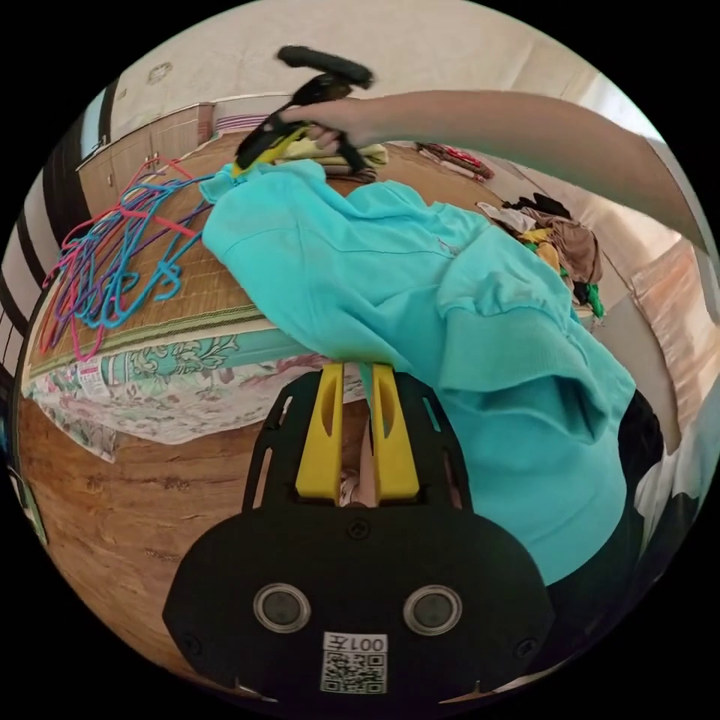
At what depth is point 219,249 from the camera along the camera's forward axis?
15.7cm

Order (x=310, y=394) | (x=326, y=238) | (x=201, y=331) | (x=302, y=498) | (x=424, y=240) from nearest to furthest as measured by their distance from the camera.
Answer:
(x=302, y=498), (x=310, y=394), (x=201, y=331), (x=326, y=238), (x=424, y=240)

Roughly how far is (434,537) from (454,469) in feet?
0.096

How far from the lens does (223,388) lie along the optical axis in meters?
0.209

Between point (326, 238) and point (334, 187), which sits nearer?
point (326, 238)

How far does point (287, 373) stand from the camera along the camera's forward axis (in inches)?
8.92

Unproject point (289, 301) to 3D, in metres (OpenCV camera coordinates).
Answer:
(-0.057, -0.048, 0.151)

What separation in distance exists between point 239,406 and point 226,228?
235 millimetres

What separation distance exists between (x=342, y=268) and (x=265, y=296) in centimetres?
8.5

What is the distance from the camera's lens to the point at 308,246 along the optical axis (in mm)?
180

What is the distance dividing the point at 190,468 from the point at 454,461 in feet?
2.743

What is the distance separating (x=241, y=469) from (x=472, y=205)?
1259 millimetres

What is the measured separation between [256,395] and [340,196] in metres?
0.298

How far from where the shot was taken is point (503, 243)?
1.169 feet

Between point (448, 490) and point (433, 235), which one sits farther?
point (433, 235)

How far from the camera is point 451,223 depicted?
0.342 meters

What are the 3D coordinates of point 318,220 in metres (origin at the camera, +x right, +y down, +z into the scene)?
(-0.054, -0.167, 0.208)

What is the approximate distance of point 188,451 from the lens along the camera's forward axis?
0.540 metres

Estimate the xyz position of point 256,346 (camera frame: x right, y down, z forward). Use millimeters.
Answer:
(-99, -16, 177)

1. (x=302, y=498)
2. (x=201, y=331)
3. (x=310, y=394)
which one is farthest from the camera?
(x=201, y=331)

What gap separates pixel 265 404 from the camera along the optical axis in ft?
0.980

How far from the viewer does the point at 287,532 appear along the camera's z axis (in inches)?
1.72

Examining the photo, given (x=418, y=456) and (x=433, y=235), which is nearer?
(x=418, y=456)
